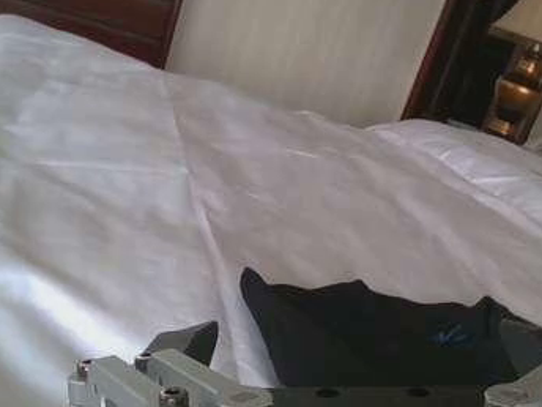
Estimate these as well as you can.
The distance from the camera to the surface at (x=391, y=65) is 372.1 centimetres.
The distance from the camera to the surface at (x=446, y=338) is 60.6 centimetres.
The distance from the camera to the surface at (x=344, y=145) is 131.6 centimetres.
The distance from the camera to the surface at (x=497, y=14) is 355.9 centimetres.
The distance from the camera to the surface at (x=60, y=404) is 37.9 centimetres.
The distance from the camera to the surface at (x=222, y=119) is 114.4 centimetres.
